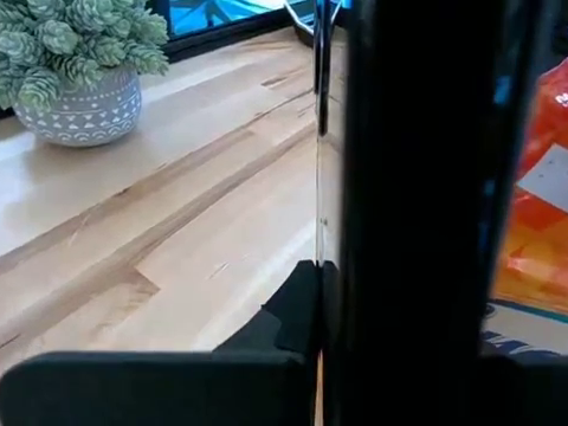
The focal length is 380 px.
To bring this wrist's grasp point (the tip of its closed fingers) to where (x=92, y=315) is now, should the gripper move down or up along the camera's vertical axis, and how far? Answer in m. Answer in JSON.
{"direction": "down", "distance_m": 0.039}

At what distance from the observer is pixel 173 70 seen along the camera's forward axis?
0.45 m

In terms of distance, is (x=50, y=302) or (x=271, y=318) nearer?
(x=271, y=318)

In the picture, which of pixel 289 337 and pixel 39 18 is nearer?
pixel 289 337

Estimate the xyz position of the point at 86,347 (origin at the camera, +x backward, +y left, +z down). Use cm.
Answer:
(-20.9, 10.8, 7.3)

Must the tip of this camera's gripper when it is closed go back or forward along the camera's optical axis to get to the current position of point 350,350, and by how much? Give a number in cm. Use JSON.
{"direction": "back", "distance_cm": 5.9}

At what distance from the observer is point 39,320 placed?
21.5cm

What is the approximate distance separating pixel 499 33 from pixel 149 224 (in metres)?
0.27

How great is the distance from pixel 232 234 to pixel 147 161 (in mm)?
105

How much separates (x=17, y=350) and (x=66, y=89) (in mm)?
173

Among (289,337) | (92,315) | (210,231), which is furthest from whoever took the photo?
(210,231)

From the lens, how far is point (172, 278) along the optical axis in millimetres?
247

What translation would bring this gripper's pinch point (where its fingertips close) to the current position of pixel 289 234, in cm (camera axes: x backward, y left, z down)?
(-18.1, 0.8, -0.4)

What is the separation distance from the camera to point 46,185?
0.938 ft

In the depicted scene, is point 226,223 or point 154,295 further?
point 226,223

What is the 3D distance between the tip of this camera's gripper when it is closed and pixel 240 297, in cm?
14.5

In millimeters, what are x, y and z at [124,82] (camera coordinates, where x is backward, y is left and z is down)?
(-297, 123, -101)

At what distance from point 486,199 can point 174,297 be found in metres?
0.22

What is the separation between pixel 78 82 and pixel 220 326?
179 mm

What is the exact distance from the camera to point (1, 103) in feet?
0.79

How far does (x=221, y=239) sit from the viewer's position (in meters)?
0.28

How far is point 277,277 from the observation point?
26.1cm

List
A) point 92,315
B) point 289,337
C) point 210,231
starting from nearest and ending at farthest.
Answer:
1. point 289,337
2. point 92,315
3. point 210,231

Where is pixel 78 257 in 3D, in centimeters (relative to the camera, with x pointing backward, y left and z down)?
(-24.7, 13.2, 2.9)

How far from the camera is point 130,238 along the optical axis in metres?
0.26

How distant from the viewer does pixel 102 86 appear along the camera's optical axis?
279 millimetres

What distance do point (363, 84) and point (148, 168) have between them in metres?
0.30
